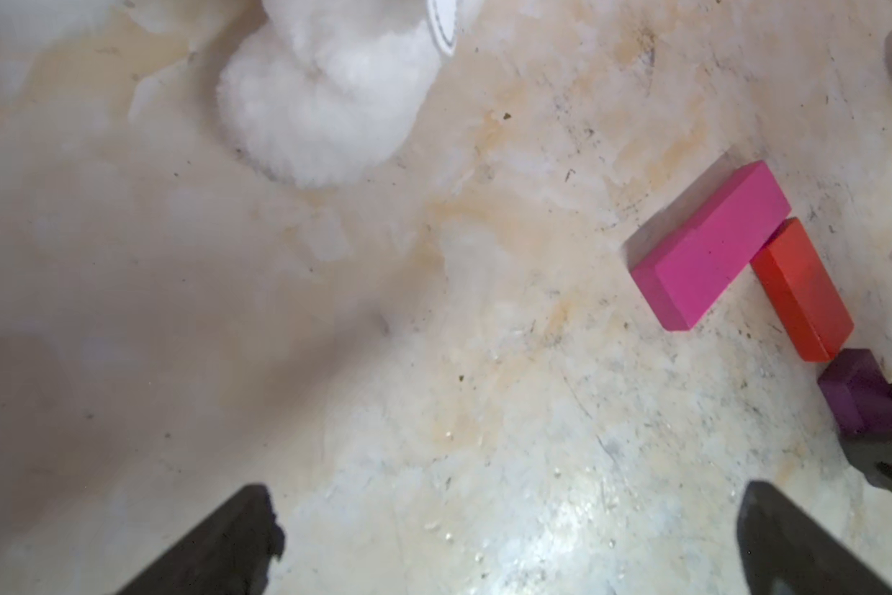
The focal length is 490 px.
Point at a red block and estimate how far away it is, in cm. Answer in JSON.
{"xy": [790, 270], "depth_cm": 22.8}
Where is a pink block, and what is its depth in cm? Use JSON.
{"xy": [694, 264], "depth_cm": 20.2}
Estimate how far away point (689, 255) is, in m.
0.20
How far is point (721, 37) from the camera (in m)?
0.26
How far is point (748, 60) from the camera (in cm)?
26.4
